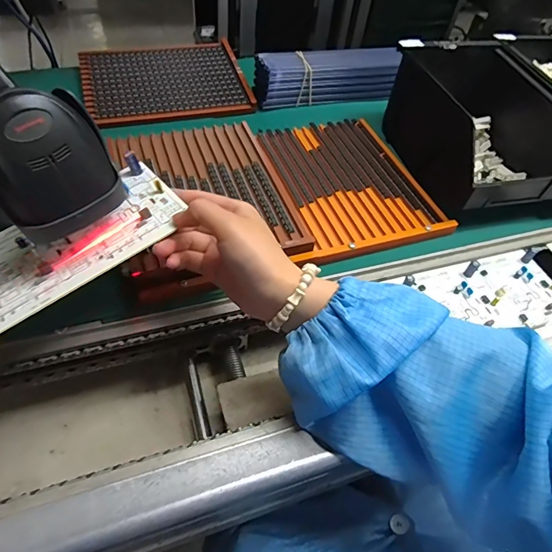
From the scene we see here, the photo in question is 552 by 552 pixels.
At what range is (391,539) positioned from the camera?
0.423 meters

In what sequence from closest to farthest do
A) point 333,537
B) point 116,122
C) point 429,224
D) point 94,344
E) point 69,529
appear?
1. point 69,529
2. point 94,344
3. point 333,537
4. point 429,224
5. point 116,122

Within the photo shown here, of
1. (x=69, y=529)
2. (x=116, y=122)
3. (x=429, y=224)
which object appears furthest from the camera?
(x=116, y=122)

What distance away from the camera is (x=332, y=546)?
0.415m

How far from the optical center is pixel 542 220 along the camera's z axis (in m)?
0.523

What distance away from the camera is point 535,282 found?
0.476 metres

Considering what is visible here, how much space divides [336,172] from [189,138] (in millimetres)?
195

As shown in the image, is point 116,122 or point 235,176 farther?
point 116,122

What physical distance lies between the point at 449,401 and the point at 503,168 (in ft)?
1.354

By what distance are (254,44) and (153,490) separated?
110.4 centimetres

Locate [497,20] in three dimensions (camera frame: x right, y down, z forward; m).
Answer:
(0.641, -0.741, 1.177)

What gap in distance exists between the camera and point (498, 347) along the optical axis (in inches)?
11.90

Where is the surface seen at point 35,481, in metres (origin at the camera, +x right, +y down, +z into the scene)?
(-0.236, 0.201, 0.400)

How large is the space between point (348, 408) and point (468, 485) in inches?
4.13

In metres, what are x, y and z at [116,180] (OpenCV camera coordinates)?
(-0.118, -0.070, 0.300)

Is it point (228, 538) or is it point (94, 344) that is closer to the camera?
point (94, 344)

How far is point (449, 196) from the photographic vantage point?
0.485 metres

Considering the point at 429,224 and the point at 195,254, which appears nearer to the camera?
the point at 195,254

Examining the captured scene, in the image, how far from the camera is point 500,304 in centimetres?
45.0

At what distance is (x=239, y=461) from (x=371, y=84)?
56.0cm

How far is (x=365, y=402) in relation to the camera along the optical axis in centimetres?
31.2

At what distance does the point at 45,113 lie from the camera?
24.7 centimetres

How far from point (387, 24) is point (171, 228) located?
1126mm
